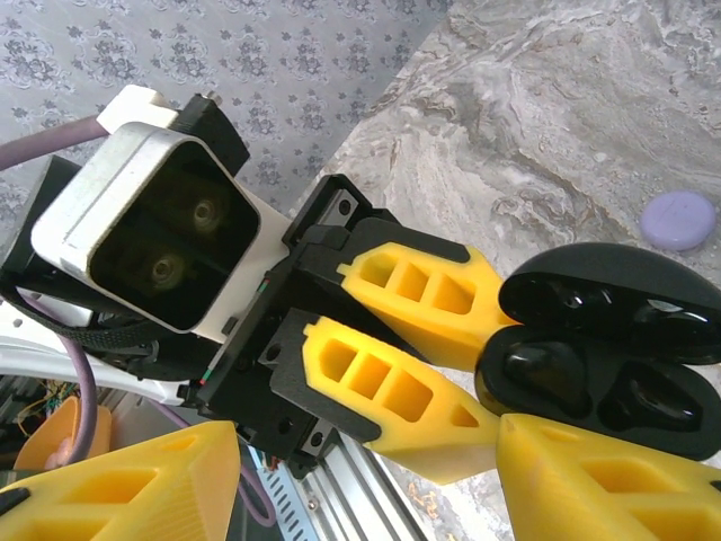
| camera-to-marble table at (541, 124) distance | 47 cm |
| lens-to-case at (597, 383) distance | 9 cm |
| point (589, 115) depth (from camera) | 44 cm |
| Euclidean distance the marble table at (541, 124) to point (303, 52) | 36 cm |
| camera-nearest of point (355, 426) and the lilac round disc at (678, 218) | point (355, 426) |
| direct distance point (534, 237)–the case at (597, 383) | 36 cm |
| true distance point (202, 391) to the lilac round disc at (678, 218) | 37 cm |
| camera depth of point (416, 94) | 62 cm |
